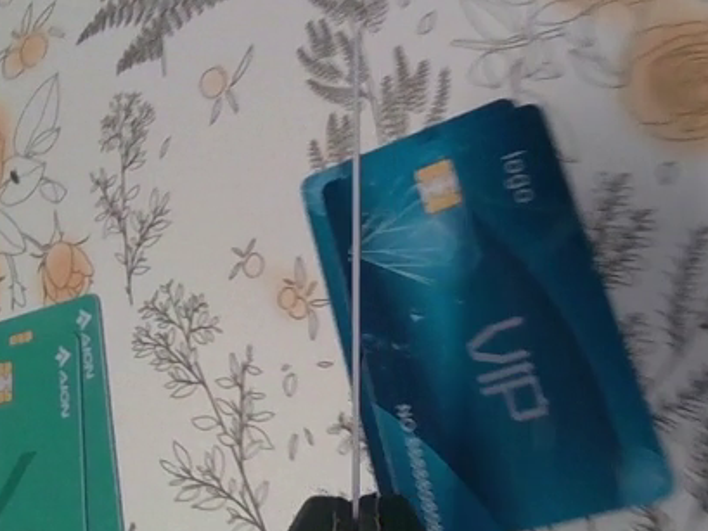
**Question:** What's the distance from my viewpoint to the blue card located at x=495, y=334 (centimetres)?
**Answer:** I'd say 15.6 centimetres.

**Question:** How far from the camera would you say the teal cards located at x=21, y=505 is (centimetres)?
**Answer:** I'd say 19.2 centimetres.

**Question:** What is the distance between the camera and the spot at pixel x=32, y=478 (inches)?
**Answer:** Looks like 7.6 inches.

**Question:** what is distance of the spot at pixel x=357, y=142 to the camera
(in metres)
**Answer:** 0.177 metres from the camera.

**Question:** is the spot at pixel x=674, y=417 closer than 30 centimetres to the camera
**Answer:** yes

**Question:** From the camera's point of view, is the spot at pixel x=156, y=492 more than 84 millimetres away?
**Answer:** yes

